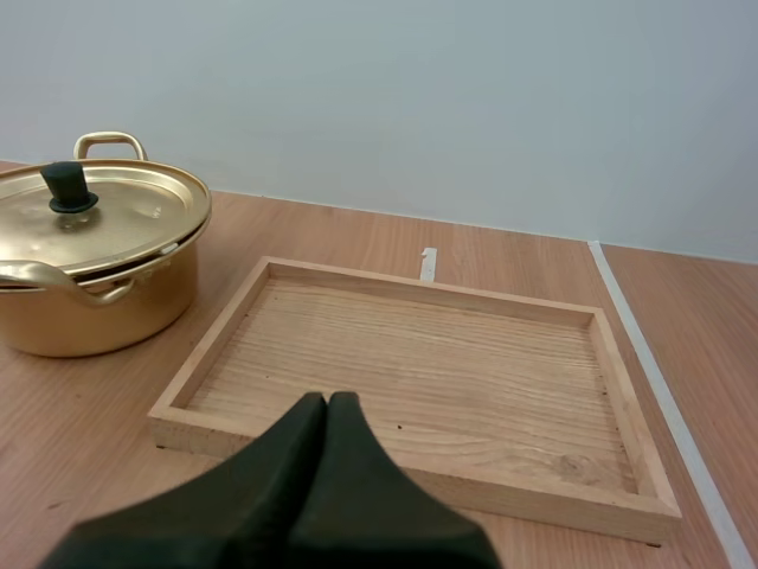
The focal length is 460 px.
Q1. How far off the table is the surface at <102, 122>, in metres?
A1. Roughly 0.060 m.

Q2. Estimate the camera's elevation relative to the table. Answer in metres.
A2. Roughly 0.220 m.

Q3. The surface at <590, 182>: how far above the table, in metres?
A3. Roughly 0.063 m.

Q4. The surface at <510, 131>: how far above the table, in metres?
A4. Roughly 0.100 m.

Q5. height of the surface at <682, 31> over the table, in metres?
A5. Roughly 0.193 m.

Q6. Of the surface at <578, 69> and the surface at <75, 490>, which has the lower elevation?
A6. The surface at <75, 490>.

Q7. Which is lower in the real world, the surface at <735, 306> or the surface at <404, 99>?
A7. The surface at <735, 306>.

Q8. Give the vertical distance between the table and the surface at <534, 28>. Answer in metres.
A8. Roughly 0.185 m.

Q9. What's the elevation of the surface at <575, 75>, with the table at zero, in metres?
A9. Roughly 0.153 m.

